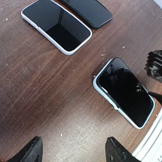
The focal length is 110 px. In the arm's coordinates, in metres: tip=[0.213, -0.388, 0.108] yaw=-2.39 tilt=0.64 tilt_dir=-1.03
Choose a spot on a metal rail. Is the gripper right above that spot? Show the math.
Metal rail: at (161, 135)
Spot straight below the gripper: (65, 125)
Gap right in the picture ≈ 0.248 m
Gap up in the picture ≈ -0.054 m
Picture right, in the arm's axes = (cos(yaw), sin(yaw)) = (cos(-2.39), sin(-2.39)) = (-0.731, -0.683)
Picture up, in the arm's axes = (-sin(yaw), cos(yaw)) = (0.683, -0.731)
Move = gap right * picture right + gap up * picture up = 0.248 * (-0.731, -0.683) + (-0.054) * (0.683, -0.731) = (-0.218, -0.130) m
Target = tip + move = (0.213, -0.388) + (-0.218, -0.130) = (-0.005, -0.518) m
Length of the move = sqrt((-0.218)^2 + (-0.130)^2) = 0.254 m
Lined up (within 0.02 m)? 0.254 >= 0.02, so no
